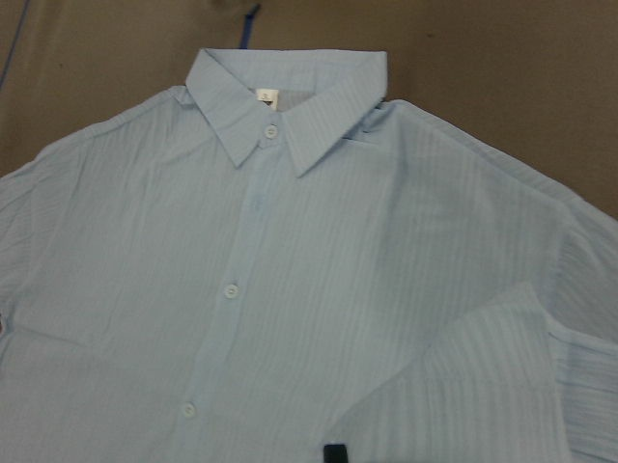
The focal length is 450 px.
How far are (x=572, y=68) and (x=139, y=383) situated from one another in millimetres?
399

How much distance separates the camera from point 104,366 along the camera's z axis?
14.54 inches

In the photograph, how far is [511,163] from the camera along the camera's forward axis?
0.311 m

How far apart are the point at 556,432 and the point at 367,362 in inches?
4.98

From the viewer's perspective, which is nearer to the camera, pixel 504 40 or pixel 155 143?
pixel 504 40

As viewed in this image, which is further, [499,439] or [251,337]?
[251,337]

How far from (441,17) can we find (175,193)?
0.266 m

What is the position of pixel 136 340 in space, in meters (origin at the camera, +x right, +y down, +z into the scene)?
(-0.143, 0.091, 0.367)

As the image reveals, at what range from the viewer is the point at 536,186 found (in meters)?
0.304

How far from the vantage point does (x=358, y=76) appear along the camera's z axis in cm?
35.8

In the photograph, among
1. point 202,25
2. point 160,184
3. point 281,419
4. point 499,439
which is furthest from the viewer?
point 202,25

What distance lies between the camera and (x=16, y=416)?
38.3cm

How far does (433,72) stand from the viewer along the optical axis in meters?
0.345

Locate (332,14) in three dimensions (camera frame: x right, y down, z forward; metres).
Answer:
(0.020, -0.187, 0.388)

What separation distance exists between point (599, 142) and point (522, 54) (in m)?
0.085

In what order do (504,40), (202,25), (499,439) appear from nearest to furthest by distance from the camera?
(499,439), (504,40), (202,25)

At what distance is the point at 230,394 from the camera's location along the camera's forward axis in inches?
12.86

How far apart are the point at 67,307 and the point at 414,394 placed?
0.325 m

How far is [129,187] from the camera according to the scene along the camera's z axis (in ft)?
1.354

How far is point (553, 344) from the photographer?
9.63 inches

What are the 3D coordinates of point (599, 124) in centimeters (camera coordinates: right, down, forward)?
(19.3, -7.0, 29.7)

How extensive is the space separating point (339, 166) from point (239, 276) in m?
0.117

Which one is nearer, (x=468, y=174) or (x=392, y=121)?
(x=468, y=174)
